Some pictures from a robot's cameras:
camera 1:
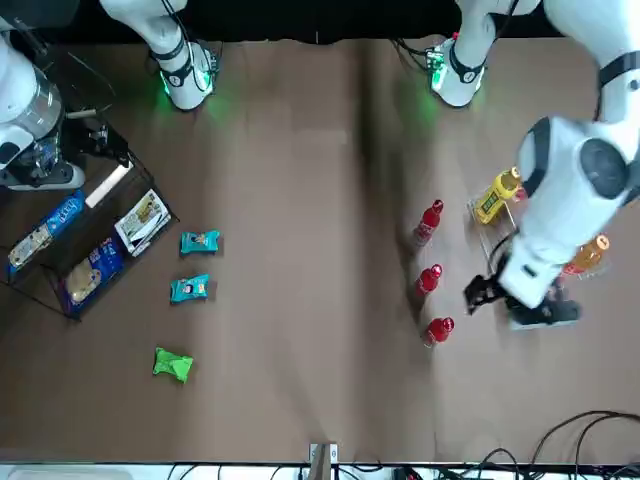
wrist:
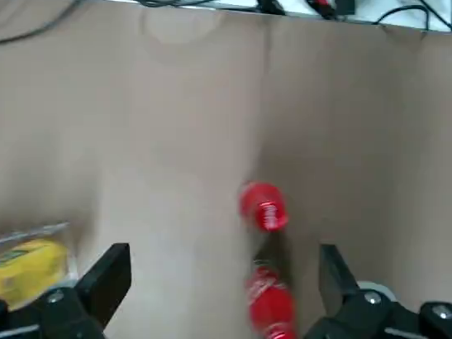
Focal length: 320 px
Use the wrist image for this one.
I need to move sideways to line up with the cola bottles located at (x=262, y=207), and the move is 23 mm right.
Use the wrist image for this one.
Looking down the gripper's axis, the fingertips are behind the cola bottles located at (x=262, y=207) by 128 mm.
